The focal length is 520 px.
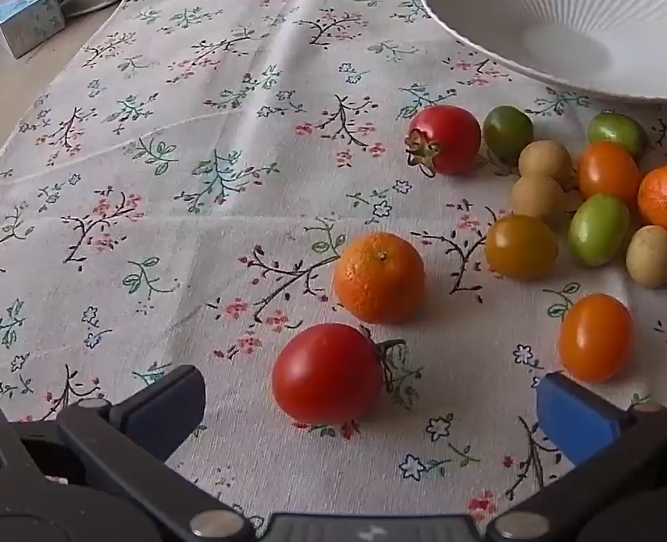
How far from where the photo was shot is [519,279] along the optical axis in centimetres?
21.9

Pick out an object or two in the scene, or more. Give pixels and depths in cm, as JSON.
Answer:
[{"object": "red tomato", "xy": [326, 371], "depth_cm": 16.9}, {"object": "mandarin", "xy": [379, 277], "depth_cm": 19.7}, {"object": "orange tomato", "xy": [595, 337], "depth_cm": 17.4}, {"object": "floral tablecloth", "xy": [177, 168], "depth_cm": 28.3}, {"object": "empty white ribbed plate", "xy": [567, 22], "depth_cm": 32.5}]

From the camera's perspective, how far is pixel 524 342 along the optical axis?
0.20 meters

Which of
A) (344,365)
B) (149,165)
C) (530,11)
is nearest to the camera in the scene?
(344,365)

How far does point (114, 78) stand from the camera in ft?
1.16

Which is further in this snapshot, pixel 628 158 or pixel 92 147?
pixel 92 147

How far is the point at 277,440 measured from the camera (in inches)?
7.50

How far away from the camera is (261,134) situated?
28.7 centimetres

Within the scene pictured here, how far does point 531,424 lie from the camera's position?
181mm

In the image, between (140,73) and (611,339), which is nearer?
(611,339)

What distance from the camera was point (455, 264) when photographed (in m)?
0.23

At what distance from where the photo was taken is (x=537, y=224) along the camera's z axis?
0.677 ft

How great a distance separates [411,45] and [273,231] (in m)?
0.17

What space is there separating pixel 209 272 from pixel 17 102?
111.4cm

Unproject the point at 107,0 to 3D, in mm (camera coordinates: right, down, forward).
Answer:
(-644, -742, 1203)

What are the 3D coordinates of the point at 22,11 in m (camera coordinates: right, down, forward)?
(-0.864, -0.691, 1.094)

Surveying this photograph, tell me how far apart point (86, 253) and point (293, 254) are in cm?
11.5

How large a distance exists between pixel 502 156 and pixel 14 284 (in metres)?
0.28
